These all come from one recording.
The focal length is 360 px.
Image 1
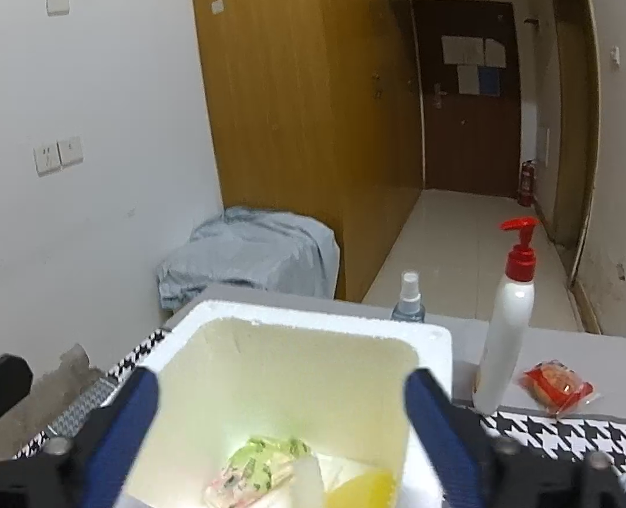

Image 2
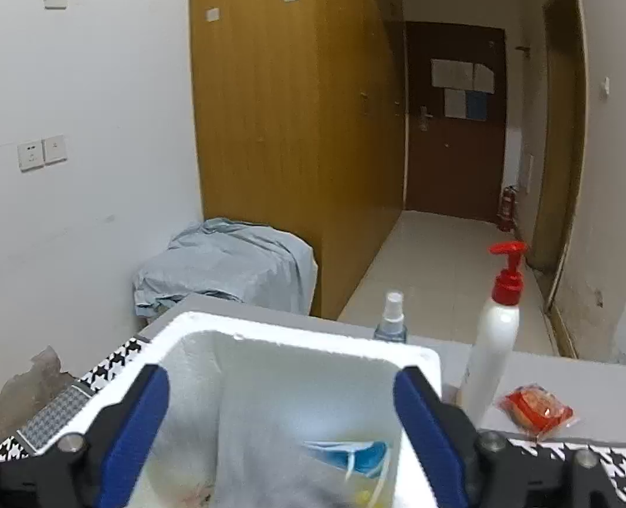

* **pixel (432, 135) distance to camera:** 345.6 cm
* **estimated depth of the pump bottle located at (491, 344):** 27.9 cm
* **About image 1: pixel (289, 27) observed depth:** 118.7 cm
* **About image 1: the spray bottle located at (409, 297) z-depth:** 35.0 cm
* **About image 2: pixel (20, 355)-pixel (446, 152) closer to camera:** Pixel (20, 355)
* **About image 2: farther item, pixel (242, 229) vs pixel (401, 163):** Pixel (401, 163)
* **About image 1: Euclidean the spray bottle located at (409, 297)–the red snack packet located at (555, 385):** 20.3 cm
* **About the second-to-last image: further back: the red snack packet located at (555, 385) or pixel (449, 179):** Pixel (449, 179)
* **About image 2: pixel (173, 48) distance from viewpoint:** 125.5 cm
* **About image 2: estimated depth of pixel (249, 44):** 126.3 cm
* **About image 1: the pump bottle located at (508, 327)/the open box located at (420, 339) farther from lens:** The pump bottle
